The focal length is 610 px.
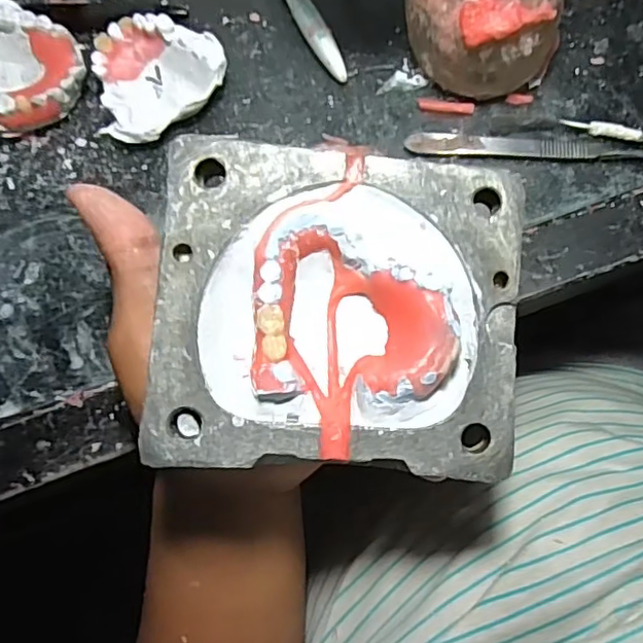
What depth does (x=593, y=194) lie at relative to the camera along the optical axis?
29.5 centimetres

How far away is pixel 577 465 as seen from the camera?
0.915 feet

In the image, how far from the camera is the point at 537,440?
295 millimetres

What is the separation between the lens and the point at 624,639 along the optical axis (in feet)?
0.717

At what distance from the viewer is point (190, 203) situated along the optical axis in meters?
0.227

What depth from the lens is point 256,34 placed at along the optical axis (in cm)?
34.9

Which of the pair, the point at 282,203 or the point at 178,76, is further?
the point at 178,76

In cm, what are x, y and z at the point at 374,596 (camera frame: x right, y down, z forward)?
(2.9, 13.6, 29.4)

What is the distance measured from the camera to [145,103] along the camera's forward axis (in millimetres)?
338

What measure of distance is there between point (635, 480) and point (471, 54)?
22.0 centimetres

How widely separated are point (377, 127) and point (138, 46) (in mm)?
126

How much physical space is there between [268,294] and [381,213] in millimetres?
50

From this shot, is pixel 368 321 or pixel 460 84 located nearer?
pixel 368 321

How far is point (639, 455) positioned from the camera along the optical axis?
10.97 inches

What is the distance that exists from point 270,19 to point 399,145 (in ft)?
0.337

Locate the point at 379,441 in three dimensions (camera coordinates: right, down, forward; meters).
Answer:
(0.022, 0.043, 0.211)

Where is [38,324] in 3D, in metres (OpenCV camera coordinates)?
(-0.133, 0.003, 0.330)

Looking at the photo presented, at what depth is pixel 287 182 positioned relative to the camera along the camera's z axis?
0.227 metres

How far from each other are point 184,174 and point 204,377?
0.071 metres

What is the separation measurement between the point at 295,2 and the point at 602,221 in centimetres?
19.8
